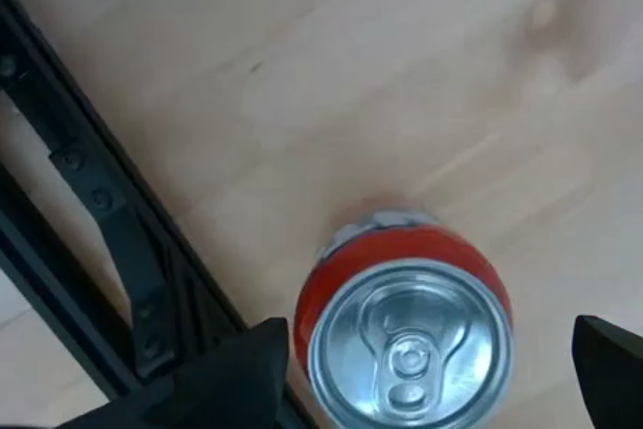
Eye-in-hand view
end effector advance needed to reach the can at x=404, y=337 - 8 millimeters
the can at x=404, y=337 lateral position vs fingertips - 3 millimeters left
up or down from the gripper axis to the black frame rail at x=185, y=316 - Down
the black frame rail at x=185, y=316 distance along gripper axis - 78 millimeters
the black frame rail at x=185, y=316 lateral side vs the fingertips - Left
